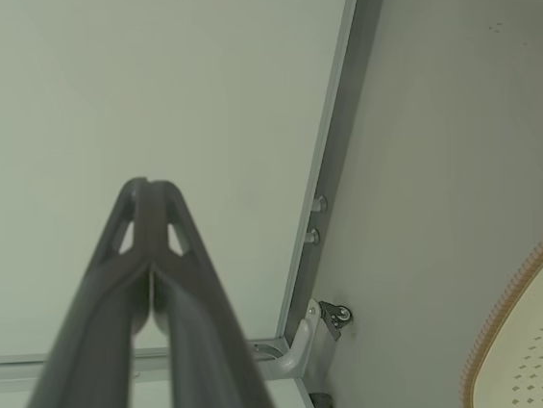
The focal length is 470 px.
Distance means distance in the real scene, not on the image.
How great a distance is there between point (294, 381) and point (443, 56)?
28.86 inches

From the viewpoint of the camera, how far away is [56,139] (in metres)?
0.80

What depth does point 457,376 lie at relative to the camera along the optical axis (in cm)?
80.0

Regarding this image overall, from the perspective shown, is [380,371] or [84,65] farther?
[380,371]

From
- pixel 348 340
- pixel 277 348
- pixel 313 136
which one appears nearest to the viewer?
pixel 313 136

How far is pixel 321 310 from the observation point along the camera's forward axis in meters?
1.04

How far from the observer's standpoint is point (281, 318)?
47.82 inches

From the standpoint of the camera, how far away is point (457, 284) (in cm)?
78.3

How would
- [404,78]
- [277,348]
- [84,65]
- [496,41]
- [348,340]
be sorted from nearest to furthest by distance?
[496,41]
[84,65]
[404,78]
[348,340]
[277,348]

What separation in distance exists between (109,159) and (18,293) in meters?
0.38

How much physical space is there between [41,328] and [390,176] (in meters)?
0.80

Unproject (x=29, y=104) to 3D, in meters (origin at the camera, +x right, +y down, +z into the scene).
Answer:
(-0.420, -0.172, 0.751)

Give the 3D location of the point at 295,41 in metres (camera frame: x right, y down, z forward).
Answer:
(0.043, -0.286, 0.856)

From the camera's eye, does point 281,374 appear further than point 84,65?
Yes

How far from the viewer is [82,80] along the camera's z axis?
0.76m

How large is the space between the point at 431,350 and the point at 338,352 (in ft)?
0.99

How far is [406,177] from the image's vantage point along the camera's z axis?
871mm

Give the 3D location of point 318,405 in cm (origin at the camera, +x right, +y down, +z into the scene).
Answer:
(9.3, 44.6, 116.3)

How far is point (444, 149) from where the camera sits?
78.3 cm

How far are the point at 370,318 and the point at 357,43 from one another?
20.35 inches

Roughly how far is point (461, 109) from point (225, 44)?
0.37 m

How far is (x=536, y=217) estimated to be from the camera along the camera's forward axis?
652 mm

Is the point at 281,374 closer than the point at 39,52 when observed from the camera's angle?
No
